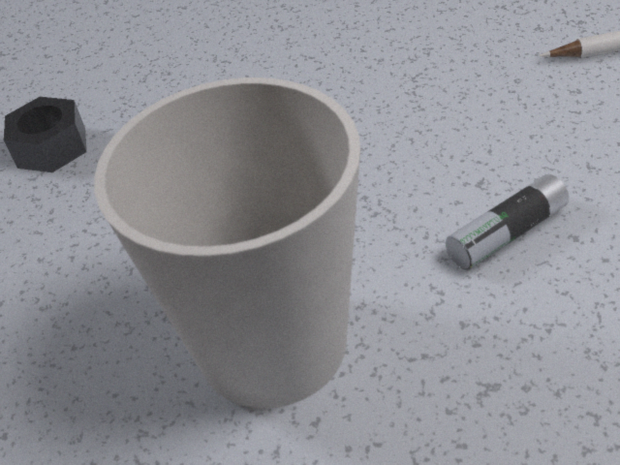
If you measured straight from point (96, 104) to the cup at (237, 192) with a ruler, what would you get? [millimeters] Leave out the unit.
160

depth of point (536, 259)
[millimeters] Leave out the unit.
307

From the camera, how far is the cup at (237, 192)? [millimeters] Leave out the unit.
280

Distance of point (242, 219) from the lens? [millimeters] Leave out the unit.
287

Please compute the straight-line distance between the nut at (48, 143) and point (536, 259). [millimeters] Leave out the unit.
212

